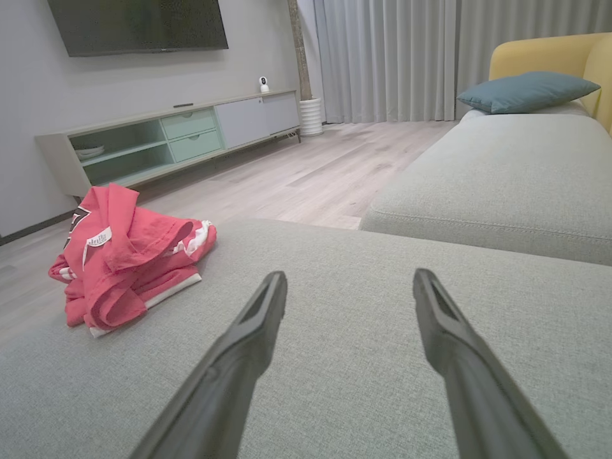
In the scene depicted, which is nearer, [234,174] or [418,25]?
[234,174]

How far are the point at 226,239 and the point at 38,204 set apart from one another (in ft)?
6.812

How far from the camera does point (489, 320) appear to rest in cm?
26.0

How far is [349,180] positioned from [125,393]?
71.37 inches

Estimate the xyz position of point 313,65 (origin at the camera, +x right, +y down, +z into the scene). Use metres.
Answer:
(0.098, -1.950, 3.894)

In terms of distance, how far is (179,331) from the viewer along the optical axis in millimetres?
345

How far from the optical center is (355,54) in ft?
12.321

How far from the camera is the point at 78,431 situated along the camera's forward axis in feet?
0.874

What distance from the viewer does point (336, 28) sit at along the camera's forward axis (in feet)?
12.326

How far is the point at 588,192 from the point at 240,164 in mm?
2548

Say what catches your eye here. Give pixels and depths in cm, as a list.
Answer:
- garment [128, 261]: 37.8 cm

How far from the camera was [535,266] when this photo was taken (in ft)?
1.107

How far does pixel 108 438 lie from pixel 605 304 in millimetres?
451

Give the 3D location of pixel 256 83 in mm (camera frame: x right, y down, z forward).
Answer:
(-472, -1421, 3260)

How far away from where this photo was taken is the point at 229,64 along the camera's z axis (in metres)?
2.985

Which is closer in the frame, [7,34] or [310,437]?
[310,437]

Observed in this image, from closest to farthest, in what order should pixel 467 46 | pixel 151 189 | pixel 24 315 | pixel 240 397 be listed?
pixel 240 397, pixel 24 315, pixel 151 189, pixel 467 46

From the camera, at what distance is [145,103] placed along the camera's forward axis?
8.157 feet
